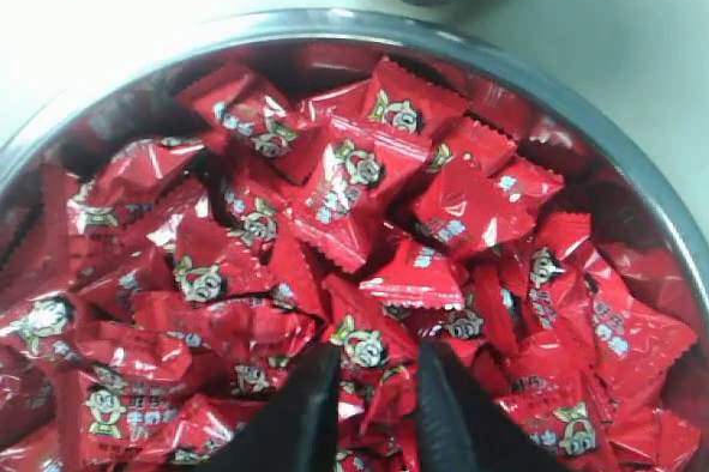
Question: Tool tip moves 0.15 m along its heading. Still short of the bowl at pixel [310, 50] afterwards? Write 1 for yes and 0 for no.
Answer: 0

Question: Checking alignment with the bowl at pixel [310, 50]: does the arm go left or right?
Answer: left

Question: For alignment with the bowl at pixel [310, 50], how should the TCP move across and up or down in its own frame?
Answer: 0.019 m left and 0.060 m up

